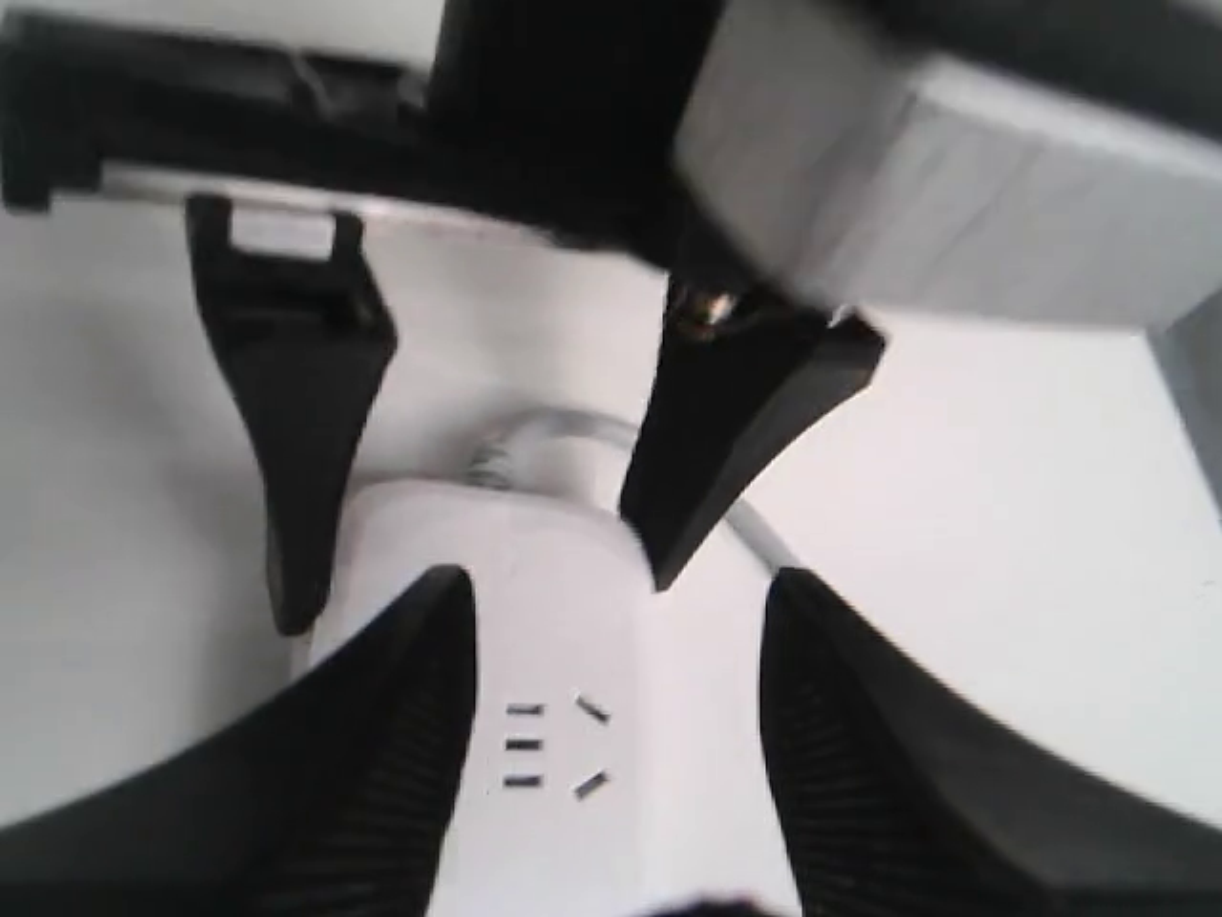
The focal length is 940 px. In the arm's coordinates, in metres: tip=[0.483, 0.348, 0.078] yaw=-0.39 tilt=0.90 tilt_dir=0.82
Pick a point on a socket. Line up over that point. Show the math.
Socket: pixel (554, 744)
Spot straight below the gripper: (417, 763)
Offset right in the picture ≈ 0.020 m
Offset up in the picture ≈ 0.002 m
Picture right, in the arm's axes = (cos(yaw), sin(yaw)) = (cos(-0.39), sin(-0.39)) = (0.925, -0.380)
Picture up, in the arm's axes = (-sin(yaw), cos(yaw)) = (0.380, 0.925)
Move = offset right × picture right + offset up × picture up = 0.020 × (0.925, -0.380) + 0.002 × (0.380, 0.925) = (0.019, -0.006) m
Goal = tip + move = (0.483, 0.348) + (0.019, -0.006) = (0.502, 0.342) m
Distance to move = √(0.019² + (-0.006)²) = 0.01992 m
Already lined up (within 0.02 m)? 0.01992 < 0.02, so yes
